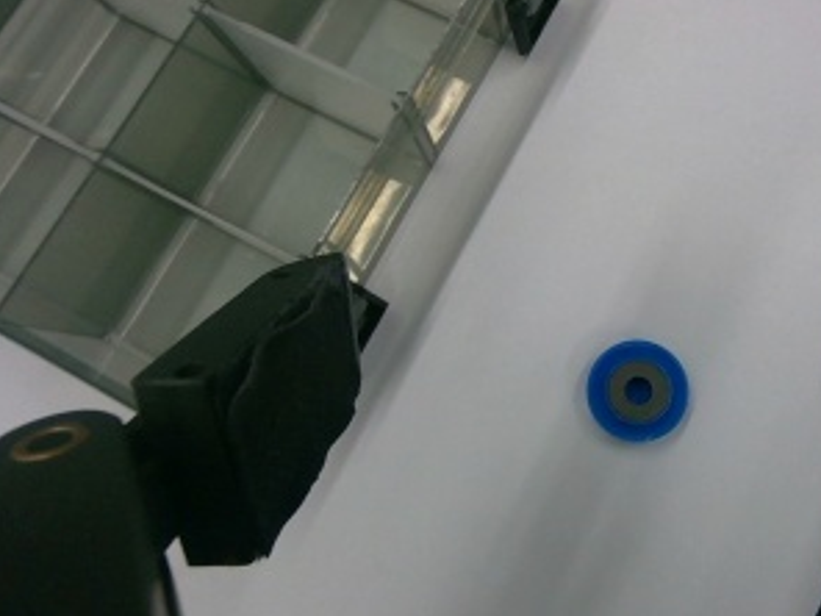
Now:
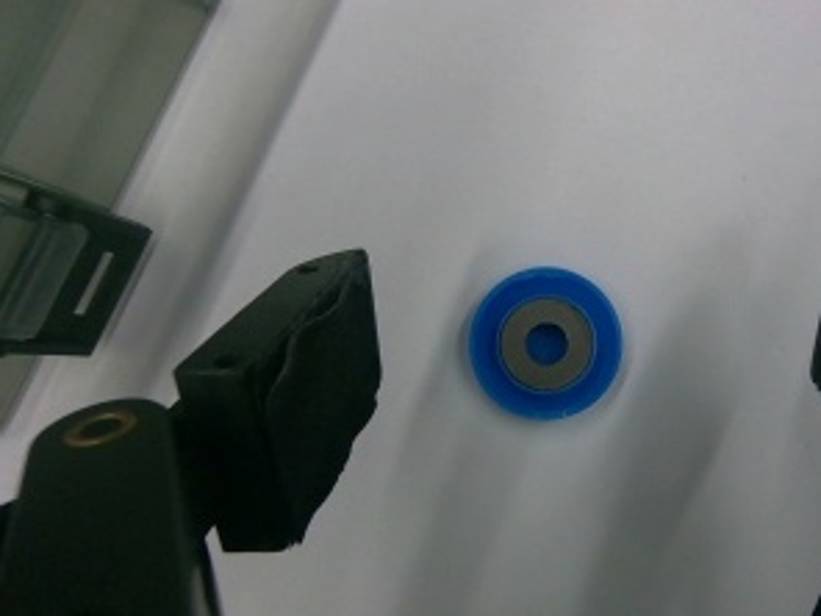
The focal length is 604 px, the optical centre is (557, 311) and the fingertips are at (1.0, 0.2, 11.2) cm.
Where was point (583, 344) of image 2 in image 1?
[663, 390]
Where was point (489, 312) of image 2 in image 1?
[599, 370]
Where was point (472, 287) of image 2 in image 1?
[587, 352]
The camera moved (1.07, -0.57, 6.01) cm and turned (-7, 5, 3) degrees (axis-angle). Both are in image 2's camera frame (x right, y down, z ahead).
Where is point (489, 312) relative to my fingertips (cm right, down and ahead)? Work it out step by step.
Same point in image 1: (599, 370)
Lens distortion: small
Corrected for the turn = (599, 370) rotated by (7, -5, -3) degrees = (547, 295)
Disparity in x = 547 - 489 = 58 px
Pixels from centre = 547 - 557 = -10 px
Depth = (focal length * move right - pixels from centre * move ahead) / disparity = (604 * 1.07 - (-10) * 6.01) / 58 = (646.28 - (-60.1)) / 58 = 706.38 / 58 = 12.2 cm
Right of the camera = (x - centre x) * depth / focal length = (489 - 557) * 12.2 / 604 = -1.4 cm
Down from the camera = (y - centre y) * depth / focal length = (312 - 311) * 12.2 / 604 = 0.0 cm
Offset = (right, down, depth) - fingertips = (-1.4, 0.0, 12.2) - (1.0, 0.2, 11.2) = (-2.4, -0.2, 1.0) cm
Between the fingers? maybe
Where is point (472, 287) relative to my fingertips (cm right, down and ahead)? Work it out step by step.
Same point in image 1: (587, 352)
Lens distortion: small
Corrected for the turn = (587, 352) rotated by (7, -5, -3) degrees = (534, 278)
Disparity in x = 534 - 472 = 62 px
Pixels from centre = 534 - 557 = -23 px
Depth = (focal length * move right - pixels from centre * move ahead) / disparity = (604 * 1.07 - (-23) * 6.01) / 62 = (646.28 - (-138.23)) / 62 = 784.51 / 62 = 12.7 cm
Right of the camera = (x - centre x) * depth / focal length = (472 - 557) * 12.7 / 604 = -1.8 cm
Down from the camera = (y - centre y) * depth / focal length = (287 - 311) * 12.7 / 604 = -0.5 cm
Offset = (right, down, depth) - fingertips = (-1.8, -0.5, 12.7) - (1.0, 0.2, 11.2) = (-2.8, -0.7, 1.5) cm
Between the fingers? no
